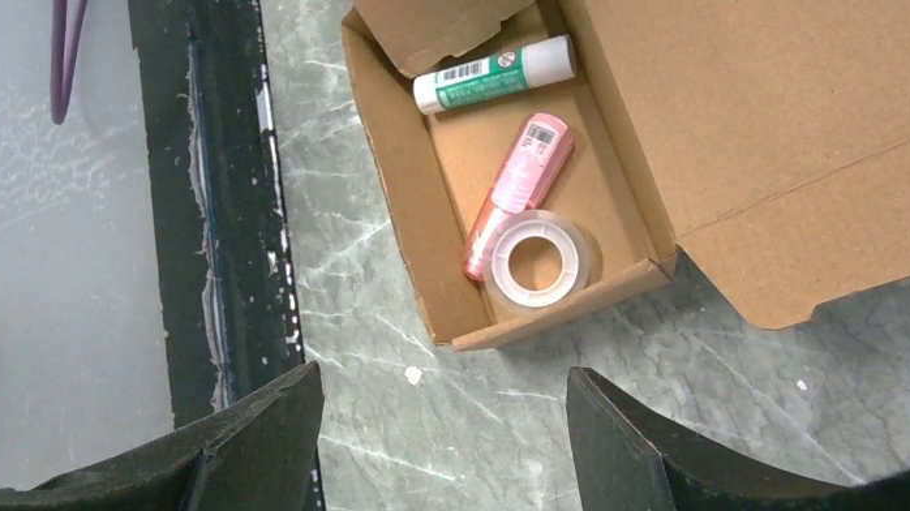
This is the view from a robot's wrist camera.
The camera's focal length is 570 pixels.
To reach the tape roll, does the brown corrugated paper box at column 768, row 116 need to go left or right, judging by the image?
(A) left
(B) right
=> A
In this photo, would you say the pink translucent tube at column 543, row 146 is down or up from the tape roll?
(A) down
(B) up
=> B
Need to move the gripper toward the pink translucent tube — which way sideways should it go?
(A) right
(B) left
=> A
